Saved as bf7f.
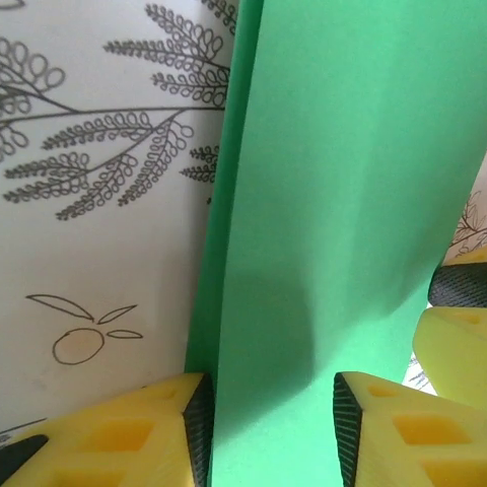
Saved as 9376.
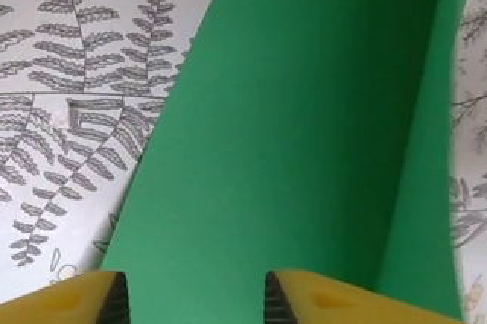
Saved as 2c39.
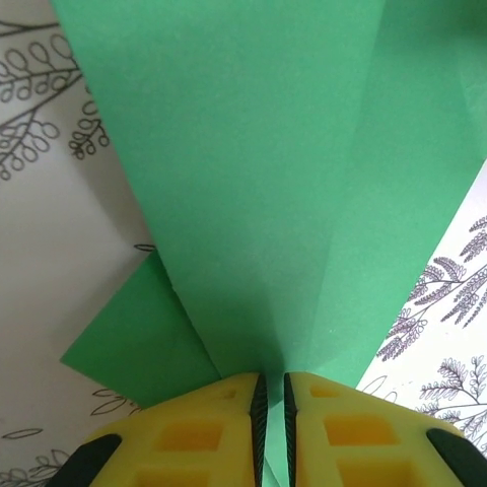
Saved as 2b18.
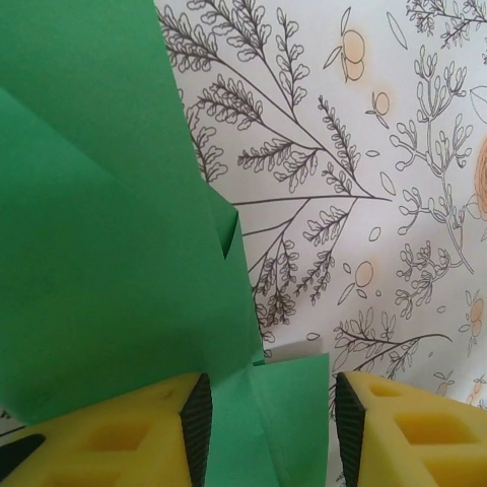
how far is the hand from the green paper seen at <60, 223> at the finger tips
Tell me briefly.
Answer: roughly 5.9 cm
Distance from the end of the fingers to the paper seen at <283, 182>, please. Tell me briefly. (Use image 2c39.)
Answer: About 4.9 cm straight-line.
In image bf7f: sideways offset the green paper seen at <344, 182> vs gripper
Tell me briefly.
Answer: Probably 1.6 cm to the right.
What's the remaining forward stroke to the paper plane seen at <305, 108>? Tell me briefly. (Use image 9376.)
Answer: Close to 10.6 cm.
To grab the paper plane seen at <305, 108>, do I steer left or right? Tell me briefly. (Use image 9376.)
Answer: Right!
